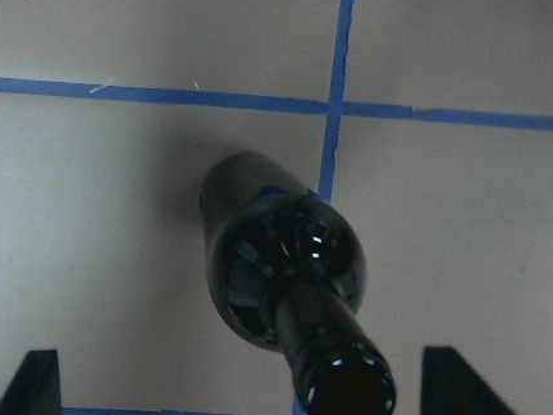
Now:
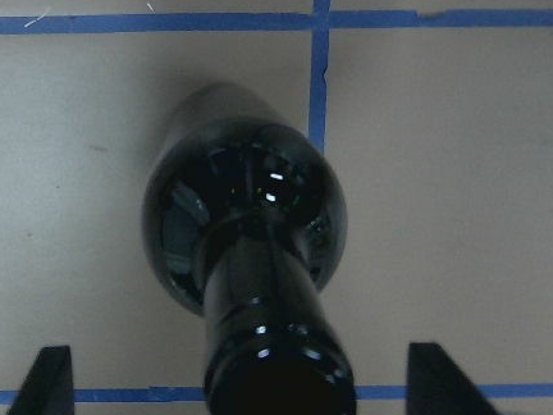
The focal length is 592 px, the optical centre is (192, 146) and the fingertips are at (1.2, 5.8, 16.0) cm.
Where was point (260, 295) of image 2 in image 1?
[326, 326]
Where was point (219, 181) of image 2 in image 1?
[274, 241]
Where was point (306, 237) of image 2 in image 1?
[342, 286]
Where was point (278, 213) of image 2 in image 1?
[321, 267]
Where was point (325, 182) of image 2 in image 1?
[352, 244]
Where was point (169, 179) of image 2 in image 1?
[233, 238]
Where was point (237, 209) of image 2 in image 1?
[291, 263]
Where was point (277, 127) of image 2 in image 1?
[312, 200]
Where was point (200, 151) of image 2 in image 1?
[257, 218]
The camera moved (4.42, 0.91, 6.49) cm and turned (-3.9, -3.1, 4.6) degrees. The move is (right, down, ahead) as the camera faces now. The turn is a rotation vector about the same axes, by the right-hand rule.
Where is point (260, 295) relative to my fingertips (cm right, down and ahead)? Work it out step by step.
In image 1: (326, 326)
Lens distortion: small
Without the rotation = (326, 326) rotated by (3.9, 3.1, -4.6) degrees = (370, 273)
Disparity in x = 370 - 260 = 110 px
Pixels from centre = 370 - 192 = 178 px
Depth = (focal length * move right - pixels from centre * move ahead) / disparity = (592 * 4.42 - 178 * 6.49) / 110 = (2616.64 - 1155.22) / 110 = 1461.42 / 110 = 13.3 cm
Right of the camera = (x - centre x) * depth / focal length = (260 - 192) * 13.3 / 592 = 1.5 cm
Down from the camera = (y - centre y) * depth / focal length = (295 - 146) * 13.3 / 592 = 3.3 cm
From the fingertips = (right, down, depth) - fingertips = (1.5, 3.3, 13.3) - (1.2, 5.8, 16.0) = (0.3, -2.5, -2.7) cm
Between the fingers? no
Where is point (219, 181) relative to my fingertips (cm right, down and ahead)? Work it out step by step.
In image 1: (274, 241)
Lens distortion: small
Without the rotation = (274, 241) rotated by (3.9, 3.1, -4.6) degrees = (312, 193)
Disparity in x = 312 - 219 = 93 px
Pixels from centre = 312 - 192 = 120 px
Depth = (focal length * move right - pixels from centre * move ahead) / disparity = (592 * 4.42 - 120 * 6.49) / 93 = (2616.64 - 778.8) / 93 = 1837.84 / 93 = 19.8 cm
Right of the camera = (x - centre x) * depth / focal length = (219 - 192) * 19.8 / 592 = 0.9 cm
Down from the camera = (y - centre y) * depth / focal length = (181 - 146) * 19.8 / 592 = 1.2 cm
From the fingertips = (right, down, depth) - fingertips = (0.9, 1.2, 19.8) - (1.2, 5.8, 16.0) = (-0.3, -4.6, 3.8) cm
Between the fingers? no
